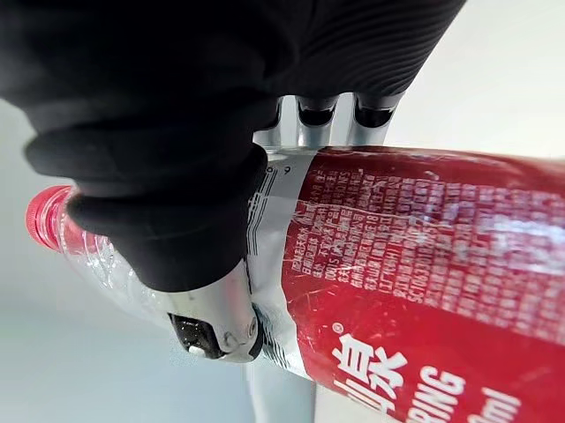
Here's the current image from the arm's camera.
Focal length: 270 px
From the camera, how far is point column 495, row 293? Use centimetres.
6.3

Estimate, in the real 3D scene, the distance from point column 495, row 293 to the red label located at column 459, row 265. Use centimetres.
0.9

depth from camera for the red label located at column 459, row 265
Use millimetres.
67

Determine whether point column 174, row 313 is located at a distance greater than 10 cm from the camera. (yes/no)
No

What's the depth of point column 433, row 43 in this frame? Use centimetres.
6.8

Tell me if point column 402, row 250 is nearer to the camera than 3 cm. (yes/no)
No

